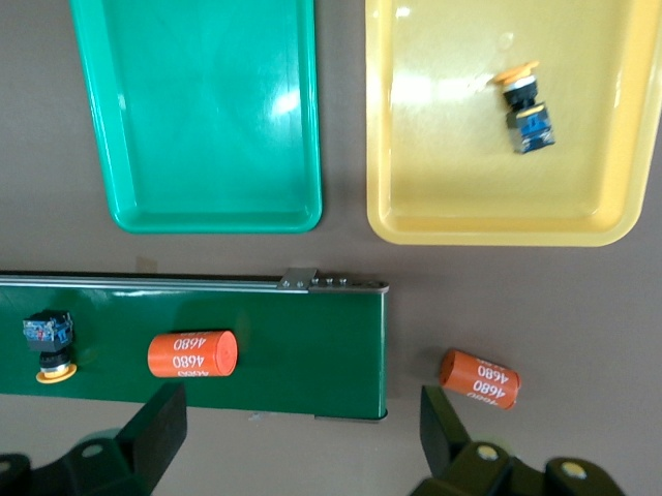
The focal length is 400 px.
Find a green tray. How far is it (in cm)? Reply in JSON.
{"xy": [203, 85], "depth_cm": 43.3}
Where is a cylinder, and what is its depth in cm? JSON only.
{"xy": [178, 353], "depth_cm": 42.5}
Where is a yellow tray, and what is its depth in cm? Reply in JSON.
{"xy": [449, 183], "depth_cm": 42.6}
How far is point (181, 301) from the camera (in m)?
0.435
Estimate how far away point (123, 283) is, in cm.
44.7
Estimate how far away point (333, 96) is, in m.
0.417
